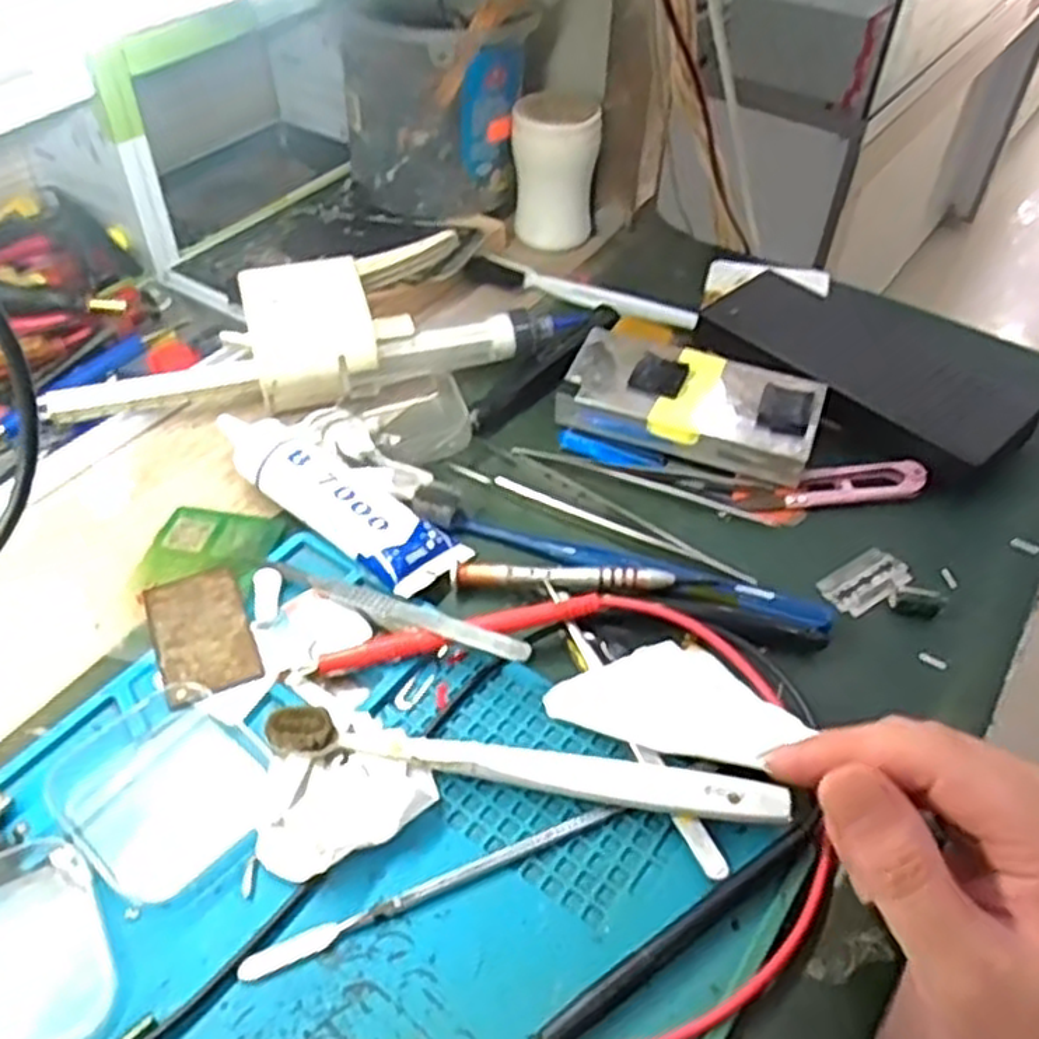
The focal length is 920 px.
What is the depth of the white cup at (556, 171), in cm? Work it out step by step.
Edges: (559, 92), (550, 252)
True size: about 10.2 cm
Size in the image = sqrt((559 - 550)^2 + (252 - 92)^2) = 160 px
Distance from the camera = focal length * true size / size in the image = 920 * 10.2 / 160 = 58.6 cm
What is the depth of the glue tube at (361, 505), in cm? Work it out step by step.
Edges: (215, 422), (441, 577)
True size: about 12.5 cm
Size in the image = sqrt((441 - 215)^2 + (577 - 422)^2) = 274 px
Distance from the camera = focal length * true size / size in the image = 920 * 12.5 / 274 = 42.0 cm
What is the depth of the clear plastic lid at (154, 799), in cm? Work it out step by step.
Edges: (88, 862), (239, 740)
True size: about 6.8 cm
Size in the image = sqrt((239 - 88)^2 + (862 - 740)^2) = 194 px
Distance from the camera = focal length * true size / size in the image = 920 * 6.8 / 194 = 32.2 cm
